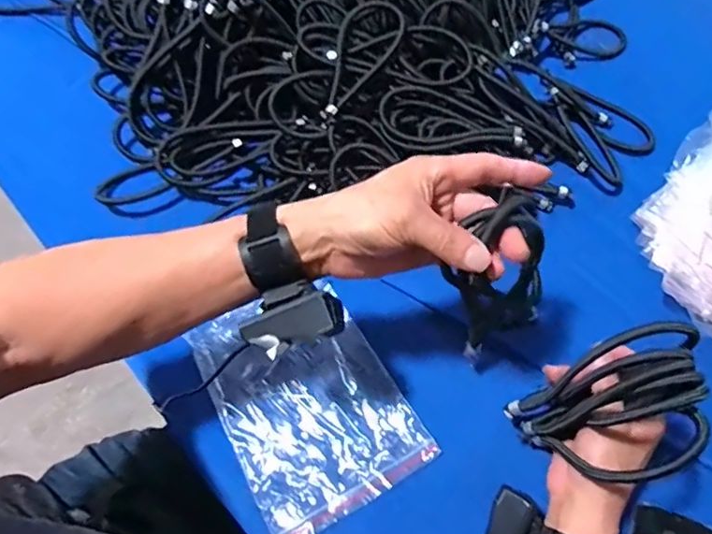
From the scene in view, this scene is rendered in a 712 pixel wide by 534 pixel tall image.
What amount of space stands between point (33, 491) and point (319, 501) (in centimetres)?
28.4

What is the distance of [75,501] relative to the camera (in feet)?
1.65

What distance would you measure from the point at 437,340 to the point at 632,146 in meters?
0.36

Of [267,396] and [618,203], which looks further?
[618,203]

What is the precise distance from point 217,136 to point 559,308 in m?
0.42

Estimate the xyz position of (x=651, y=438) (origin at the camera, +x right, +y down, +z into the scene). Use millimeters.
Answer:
(221, 128, 372)

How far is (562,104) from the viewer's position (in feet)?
2.19

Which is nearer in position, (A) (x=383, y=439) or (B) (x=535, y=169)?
(B) (x=535, y=169)

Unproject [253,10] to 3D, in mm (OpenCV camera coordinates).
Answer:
(-110, -279, 615)

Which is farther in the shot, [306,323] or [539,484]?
[539,484]

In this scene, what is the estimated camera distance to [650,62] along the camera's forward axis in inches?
35.83

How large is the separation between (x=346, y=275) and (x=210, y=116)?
0.34 meters

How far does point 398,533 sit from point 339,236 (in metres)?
0.29

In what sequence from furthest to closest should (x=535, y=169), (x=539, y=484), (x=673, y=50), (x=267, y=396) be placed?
(x=673, y=50)
(x=267, y=396)
(x=539, y=484)
(x=535, y=169)

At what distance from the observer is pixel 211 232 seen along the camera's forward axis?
382mm

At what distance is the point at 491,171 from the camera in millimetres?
362

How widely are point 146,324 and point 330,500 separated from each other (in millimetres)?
214

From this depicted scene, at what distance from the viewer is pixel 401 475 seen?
0.46 meters

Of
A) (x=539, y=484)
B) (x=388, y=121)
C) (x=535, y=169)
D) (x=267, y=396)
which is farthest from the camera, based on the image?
(x=388, y=121)

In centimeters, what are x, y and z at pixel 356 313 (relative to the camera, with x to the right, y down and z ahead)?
(0.2, 4.9, 55.2)

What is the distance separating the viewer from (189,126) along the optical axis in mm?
633

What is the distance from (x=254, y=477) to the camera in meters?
0.46

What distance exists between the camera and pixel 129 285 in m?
0.37
